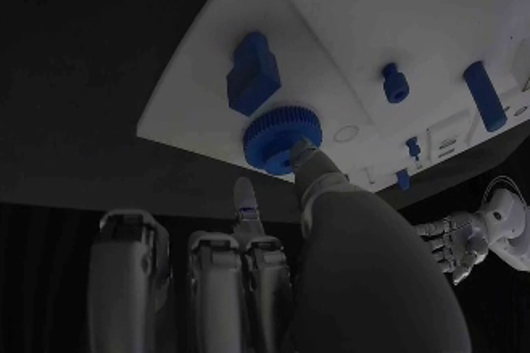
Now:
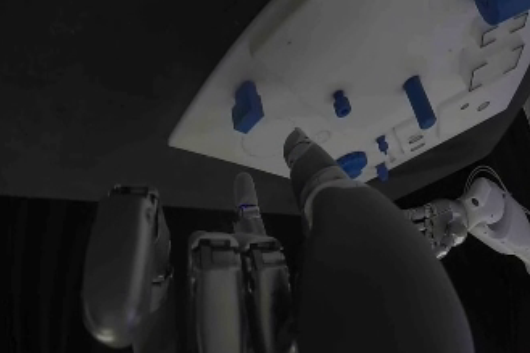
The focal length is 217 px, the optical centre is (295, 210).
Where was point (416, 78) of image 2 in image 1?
[479, 65]
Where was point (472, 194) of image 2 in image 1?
[494, 207]
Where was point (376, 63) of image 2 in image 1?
[445, 32]
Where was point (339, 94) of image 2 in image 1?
[391, 69]
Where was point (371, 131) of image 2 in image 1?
[404, 130]
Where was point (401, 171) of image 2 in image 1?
[419, 179]
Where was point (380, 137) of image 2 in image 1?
[412, 140]
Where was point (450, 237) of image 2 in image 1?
[471, 256]
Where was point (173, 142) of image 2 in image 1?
[144, 130]
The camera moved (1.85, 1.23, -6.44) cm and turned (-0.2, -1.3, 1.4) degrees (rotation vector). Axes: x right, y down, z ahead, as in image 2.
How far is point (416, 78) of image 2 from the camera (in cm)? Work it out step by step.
Match in image 1: (479, 65)
Lens distortion: too large to triangulate
Depth by eye: about 16.6 cm
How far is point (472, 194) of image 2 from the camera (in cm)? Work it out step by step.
Match in image 1: (494, 207)
Lens distortion: too large to triangulate
Depth by eye: about 38.3 cm
